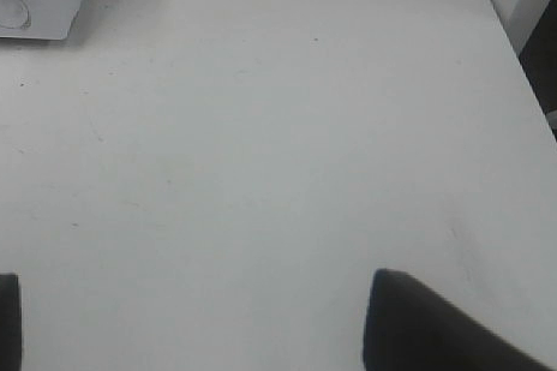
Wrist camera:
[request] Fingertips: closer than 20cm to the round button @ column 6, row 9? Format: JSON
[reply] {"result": false}
